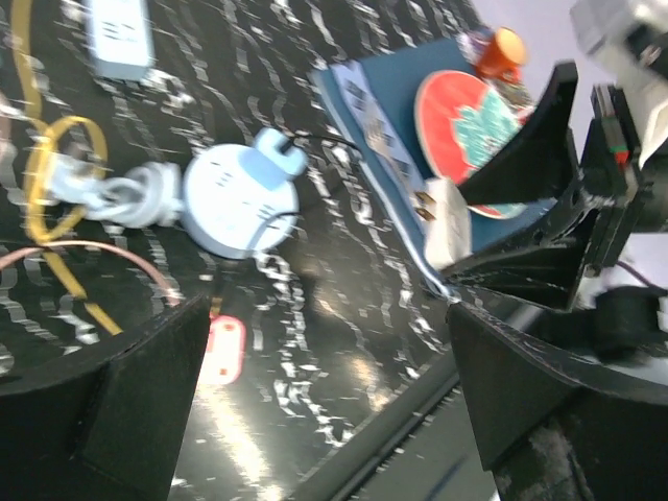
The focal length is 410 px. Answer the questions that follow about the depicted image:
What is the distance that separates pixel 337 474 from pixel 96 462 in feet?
1.127

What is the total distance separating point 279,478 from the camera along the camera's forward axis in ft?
1.131

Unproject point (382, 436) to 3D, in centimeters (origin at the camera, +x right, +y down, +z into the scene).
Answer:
(4.7, 18.3, 40.7)

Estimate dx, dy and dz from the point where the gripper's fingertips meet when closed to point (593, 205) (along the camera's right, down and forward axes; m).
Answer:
(0.119, -0.042, 0.034)

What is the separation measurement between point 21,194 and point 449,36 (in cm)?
60.8

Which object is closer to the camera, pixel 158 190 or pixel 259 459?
pixel 158 190

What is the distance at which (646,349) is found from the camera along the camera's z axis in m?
0.429

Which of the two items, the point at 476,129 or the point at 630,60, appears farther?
the point at 476,129

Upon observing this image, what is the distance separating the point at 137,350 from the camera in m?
0.091

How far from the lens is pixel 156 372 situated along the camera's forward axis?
101mm

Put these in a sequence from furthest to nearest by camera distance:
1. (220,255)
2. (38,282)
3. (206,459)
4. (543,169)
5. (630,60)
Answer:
1. (220,255)
2. (206,459)
3. (38,282)
4. (543,169)
5. (630,60)

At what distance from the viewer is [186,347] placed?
0.123 meters

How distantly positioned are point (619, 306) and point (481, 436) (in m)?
0.436

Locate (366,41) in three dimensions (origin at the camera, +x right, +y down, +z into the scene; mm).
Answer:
(42, -283, 538)

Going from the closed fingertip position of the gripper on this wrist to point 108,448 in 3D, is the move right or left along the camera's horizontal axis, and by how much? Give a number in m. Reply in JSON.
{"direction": "left", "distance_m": 0.043}

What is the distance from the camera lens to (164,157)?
1.196 ft

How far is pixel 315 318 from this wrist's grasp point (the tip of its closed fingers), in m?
0.254

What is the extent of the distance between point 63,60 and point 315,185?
0.249m

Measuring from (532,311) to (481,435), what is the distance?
496mm

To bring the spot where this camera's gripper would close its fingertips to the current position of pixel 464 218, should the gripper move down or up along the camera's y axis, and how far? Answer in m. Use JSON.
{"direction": "up", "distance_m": 0.046}

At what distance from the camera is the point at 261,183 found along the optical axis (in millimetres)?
370

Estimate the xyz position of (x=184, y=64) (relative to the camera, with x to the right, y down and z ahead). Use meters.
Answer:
(-0.149, -0.187, 0.398)

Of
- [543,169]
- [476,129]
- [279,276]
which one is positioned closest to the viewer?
[543,169]

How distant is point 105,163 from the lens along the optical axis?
339 millimetres

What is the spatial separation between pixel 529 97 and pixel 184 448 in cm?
72.7

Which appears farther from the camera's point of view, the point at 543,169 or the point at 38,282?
the point at 38,282

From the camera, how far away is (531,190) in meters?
0.290
